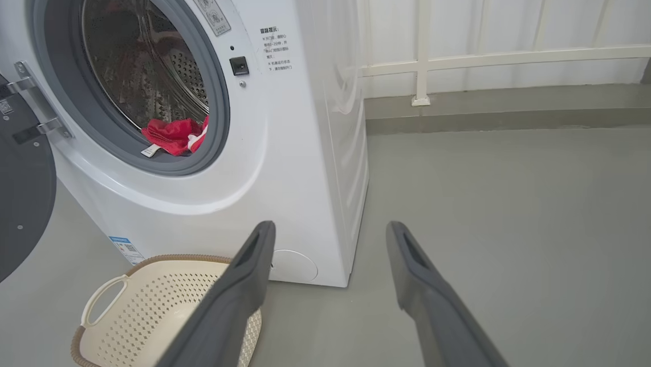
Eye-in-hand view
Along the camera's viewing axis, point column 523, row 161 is 81.5 cm out.
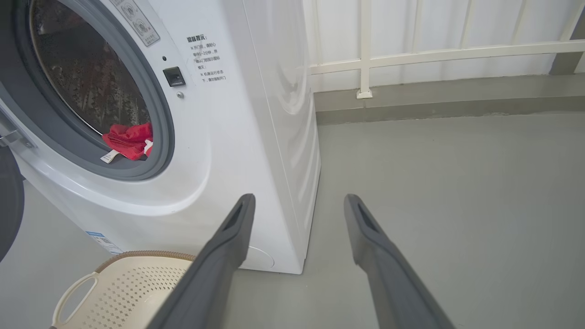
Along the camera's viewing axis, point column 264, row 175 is 31.1 cm out.
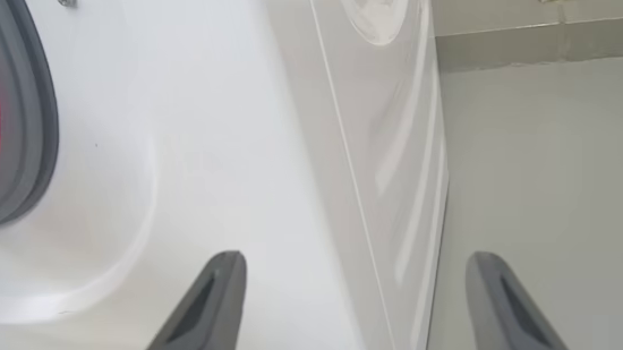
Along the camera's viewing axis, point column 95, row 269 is 37.0 cm out.
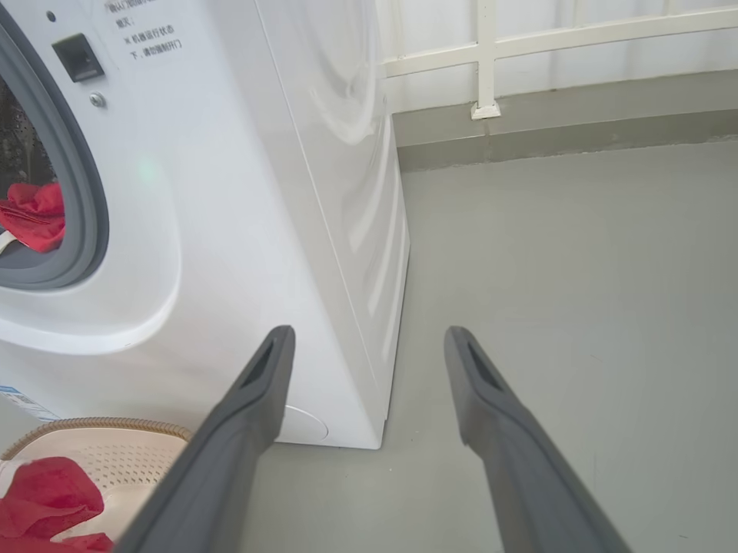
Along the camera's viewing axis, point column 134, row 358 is 36.8 cm out.
